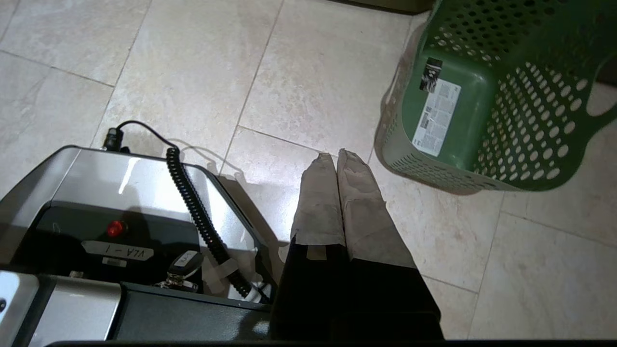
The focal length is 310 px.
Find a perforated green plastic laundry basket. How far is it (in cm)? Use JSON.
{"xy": [506, 96], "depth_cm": 70.9}
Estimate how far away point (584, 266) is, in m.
0.724
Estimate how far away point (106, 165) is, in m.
0.513
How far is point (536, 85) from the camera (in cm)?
61.8
